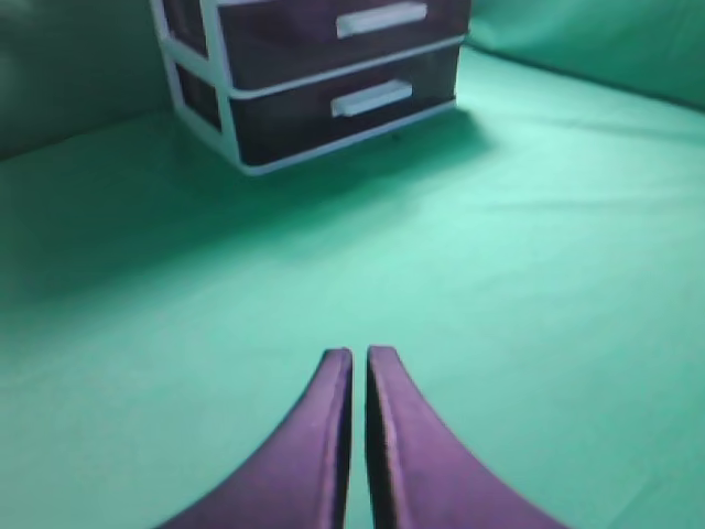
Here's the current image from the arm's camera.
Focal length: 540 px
lens-to-bottom drawer distance:
24.4 inches
gripper opening for the bottom drawer:
3.0 inches
